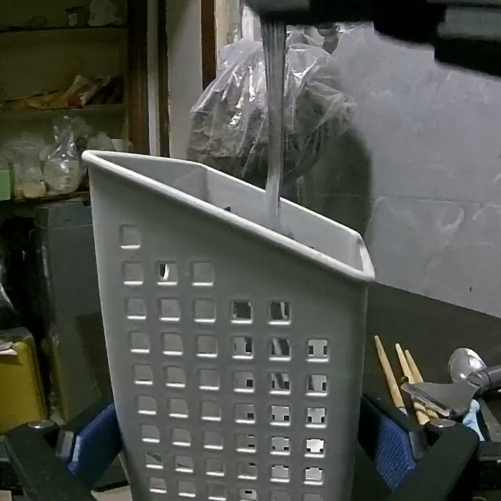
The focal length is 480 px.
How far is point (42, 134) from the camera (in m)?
1.926
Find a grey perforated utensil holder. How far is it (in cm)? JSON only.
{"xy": [235, 326], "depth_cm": 11.6}
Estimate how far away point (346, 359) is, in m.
0.114
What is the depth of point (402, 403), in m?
0.346
